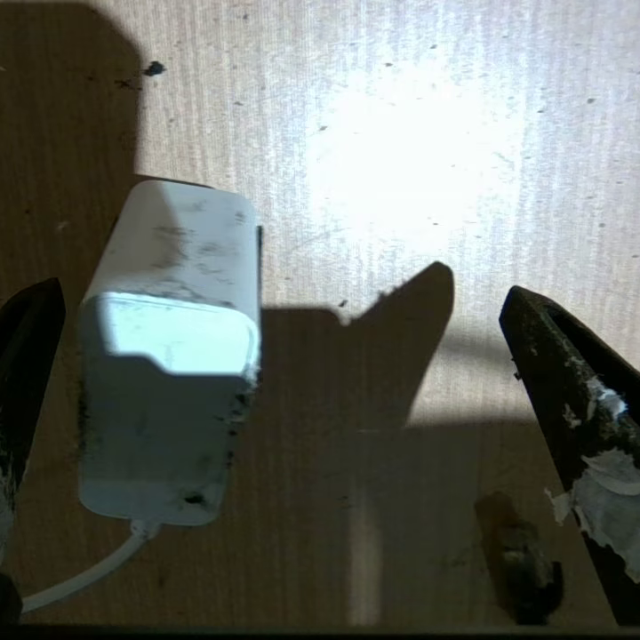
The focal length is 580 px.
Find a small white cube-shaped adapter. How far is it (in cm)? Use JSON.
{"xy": [188, 403], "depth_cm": 10.0}
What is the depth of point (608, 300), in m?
0.16
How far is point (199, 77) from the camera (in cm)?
14.0
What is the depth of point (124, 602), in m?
0.18
